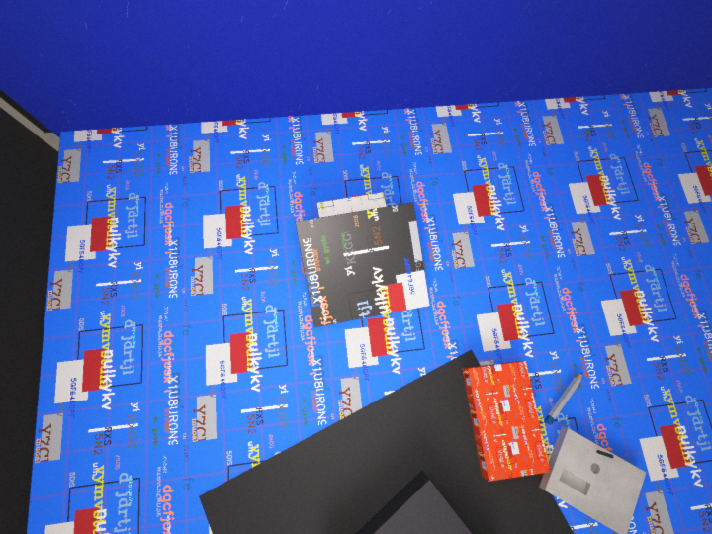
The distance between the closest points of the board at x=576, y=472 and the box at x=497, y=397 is 0.7 cm.
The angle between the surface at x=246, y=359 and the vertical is 90°.
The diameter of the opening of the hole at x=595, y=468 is 1.2 cm.
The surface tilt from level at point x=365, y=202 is 0°.
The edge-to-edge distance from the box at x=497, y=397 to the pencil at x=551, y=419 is 1.8 cm.
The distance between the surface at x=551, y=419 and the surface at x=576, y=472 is 6.6 cm.
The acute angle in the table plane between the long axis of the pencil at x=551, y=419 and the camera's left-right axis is 48°.
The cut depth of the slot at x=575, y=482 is 0.8 cm.
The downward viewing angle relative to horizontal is 75°.
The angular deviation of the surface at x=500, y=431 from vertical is 90°.
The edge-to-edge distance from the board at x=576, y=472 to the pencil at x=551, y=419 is 1.4 cm.
